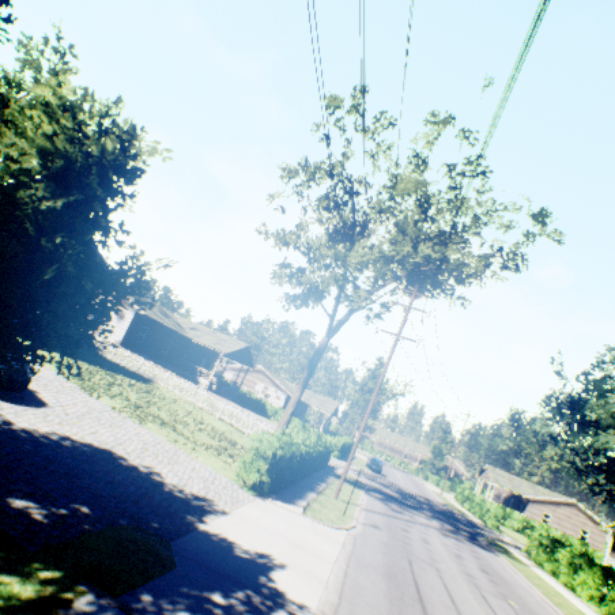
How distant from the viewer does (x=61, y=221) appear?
5911 mm

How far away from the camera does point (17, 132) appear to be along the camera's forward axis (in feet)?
17.6

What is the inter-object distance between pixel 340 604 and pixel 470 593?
26.3 ft

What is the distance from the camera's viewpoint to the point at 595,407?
76.6 feet

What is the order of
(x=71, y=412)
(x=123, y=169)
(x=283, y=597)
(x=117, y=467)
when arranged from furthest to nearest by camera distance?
(x=71, y=412)
(x=117, y=467)
(x=283, y=597)
(x=123, y=169)

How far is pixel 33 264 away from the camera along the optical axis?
20.9 feet

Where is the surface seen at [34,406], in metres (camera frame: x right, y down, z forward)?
(-8.02, 2.93, 12.66)

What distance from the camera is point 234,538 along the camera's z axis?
10411 millimetres

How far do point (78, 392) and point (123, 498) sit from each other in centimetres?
871

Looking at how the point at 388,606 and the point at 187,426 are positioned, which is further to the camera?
the point at 187,426

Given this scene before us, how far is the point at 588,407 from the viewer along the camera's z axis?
2245 centimetres

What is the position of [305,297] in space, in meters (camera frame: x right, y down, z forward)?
(-0.15, -0.54, 26.27)

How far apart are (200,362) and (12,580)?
1951 inches

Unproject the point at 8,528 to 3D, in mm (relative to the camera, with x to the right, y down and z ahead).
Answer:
(-4588, 3407, 6534)

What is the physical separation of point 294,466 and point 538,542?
22.5 meters

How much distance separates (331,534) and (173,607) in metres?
9.17

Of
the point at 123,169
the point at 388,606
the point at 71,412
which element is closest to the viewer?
the point at 123,169

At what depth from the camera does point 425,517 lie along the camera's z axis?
29.3 m

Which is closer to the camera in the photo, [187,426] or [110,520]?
[110,520]

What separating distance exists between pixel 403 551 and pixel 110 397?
13594 mm

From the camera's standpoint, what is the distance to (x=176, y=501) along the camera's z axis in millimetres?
11085

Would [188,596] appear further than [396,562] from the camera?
No

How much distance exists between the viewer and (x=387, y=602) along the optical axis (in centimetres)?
1048
